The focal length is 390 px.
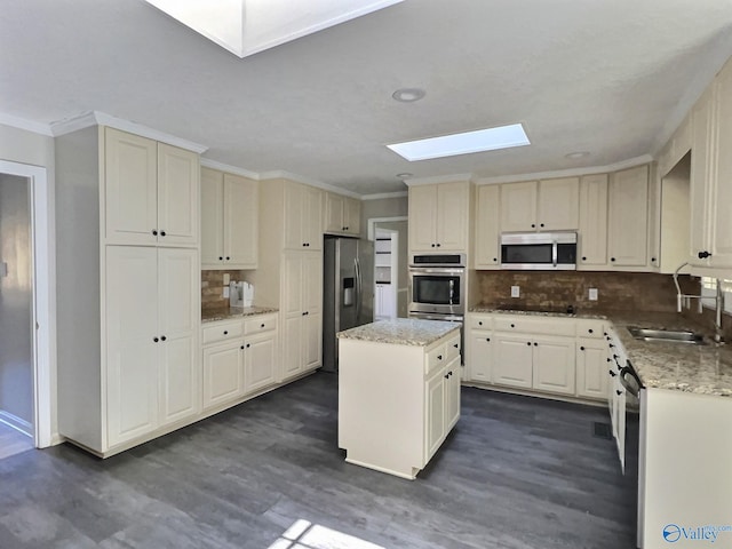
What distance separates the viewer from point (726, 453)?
5.27 ft

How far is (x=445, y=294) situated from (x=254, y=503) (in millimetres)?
2790

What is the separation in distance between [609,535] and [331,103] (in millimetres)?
2772

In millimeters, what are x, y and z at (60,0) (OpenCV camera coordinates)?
(-1125, -1007, 1433)

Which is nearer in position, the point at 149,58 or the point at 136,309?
the point at 149,58

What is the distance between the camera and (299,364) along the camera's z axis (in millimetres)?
4496

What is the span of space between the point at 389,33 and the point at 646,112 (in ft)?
6.12

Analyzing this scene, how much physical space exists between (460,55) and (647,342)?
2094 millimetres

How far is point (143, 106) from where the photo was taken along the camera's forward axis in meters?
2.42

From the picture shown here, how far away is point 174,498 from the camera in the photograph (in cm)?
227

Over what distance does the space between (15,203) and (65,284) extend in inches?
32.0

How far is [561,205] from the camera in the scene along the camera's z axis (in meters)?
4.03

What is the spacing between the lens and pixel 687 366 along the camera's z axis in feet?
6.23

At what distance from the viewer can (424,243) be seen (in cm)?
442

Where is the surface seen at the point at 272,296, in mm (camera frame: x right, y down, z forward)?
(-1008, 241, 4215)

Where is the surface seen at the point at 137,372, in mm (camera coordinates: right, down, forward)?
(-1674, 717, 2859)

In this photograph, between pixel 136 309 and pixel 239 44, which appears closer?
pixel 239 44

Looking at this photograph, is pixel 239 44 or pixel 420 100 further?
pixel 420 100

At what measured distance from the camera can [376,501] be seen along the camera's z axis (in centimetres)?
225

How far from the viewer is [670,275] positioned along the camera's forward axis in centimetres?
375

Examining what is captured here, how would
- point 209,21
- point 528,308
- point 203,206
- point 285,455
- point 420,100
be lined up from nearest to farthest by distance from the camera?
point 209,21
point 420,100
point 285,455
point 203,206
point 528,308

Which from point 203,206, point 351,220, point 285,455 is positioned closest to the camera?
point 285,455

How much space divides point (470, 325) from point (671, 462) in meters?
2.56
